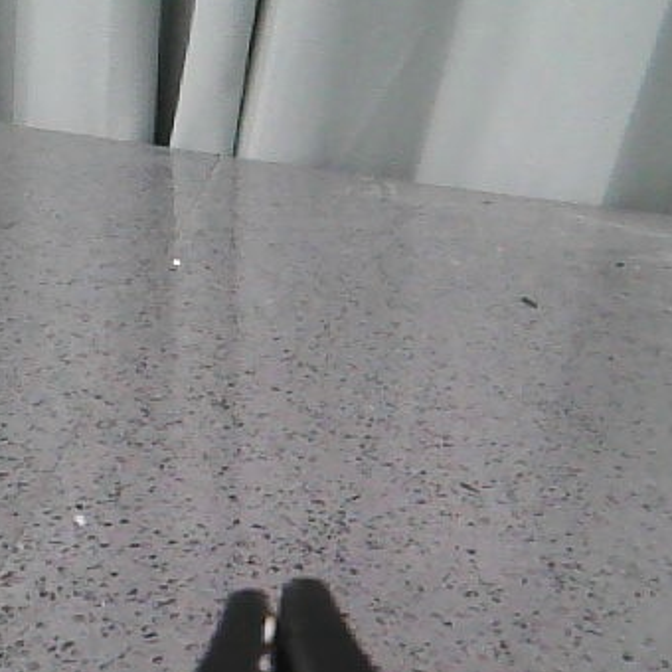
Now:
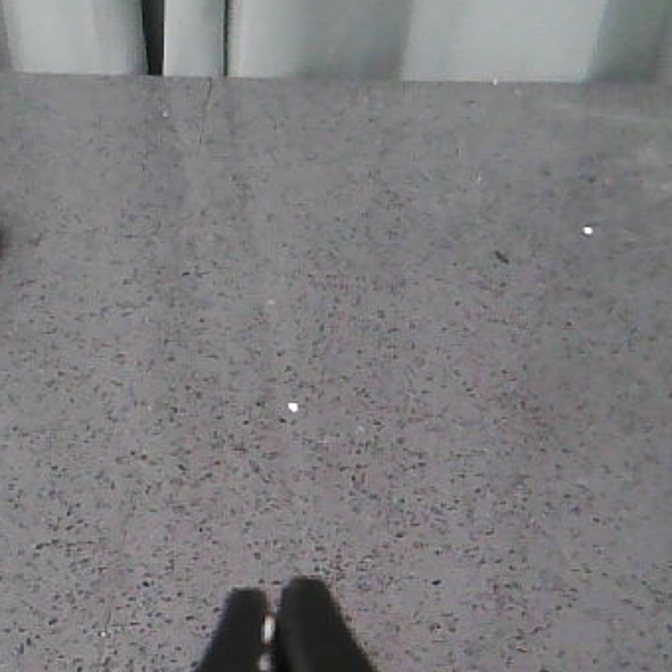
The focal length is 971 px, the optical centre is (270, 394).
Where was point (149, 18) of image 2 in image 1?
[163, 95]
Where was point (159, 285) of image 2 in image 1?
[141, 273]
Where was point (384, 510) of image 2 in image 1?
[400, 478]
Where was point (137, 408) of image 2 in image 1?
[98, 356]
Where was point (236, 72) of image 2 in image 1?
[246, 153]
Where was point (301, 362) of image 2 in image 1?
[300, 348]
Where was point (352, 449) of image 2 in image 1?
[360, 422]
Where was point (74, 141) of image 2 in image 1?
[66, 171]
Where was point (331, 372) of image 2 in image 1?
[335, 358]
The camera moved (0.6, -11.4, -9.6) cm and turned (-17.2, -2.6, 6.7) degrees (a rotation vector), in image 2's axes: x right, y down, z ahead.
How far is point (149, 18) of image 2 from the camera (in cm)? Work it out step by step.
Same point in image 1: (163, 95)
Lens distortion: small
With the camera's turn undone = (163, 95) rotated by (17.2, 2.6, -6.7) degrees = (137, -250)
Shift in y = -250 - 18 = -268 px
Pixels from centre = -250 - 394 = -644 px
Depth = (focal length * move down - pixels from centre * move ahead) / shift = (971 * (-11.4) - (-644) * (-9.6)) / (-268) = (-11069.4 - 6182.4) / (-268) = -17251.8 / (-268) = 64.4 cm
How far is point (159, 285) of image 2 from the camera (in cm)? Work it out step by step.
Same point in image 1: (141, 273)
Lens distortion: small
With the camera's turn undone = (141, 273) rotated by (17.2, 2.6, -6.7) degrees = (144, -27)
Shift in y = -27 - 285 = -312 px
Pixels from centre = -27 - 394 = -421 px
Depth = (focal length * move down - pixels from centre * move ahead) / shift = (971 * (-11.4) - (-421) * (-9.6)) / (-312) = (-11069.4 - 4041.6) / (-312) = -15111 / (-312) = 48.4 cm
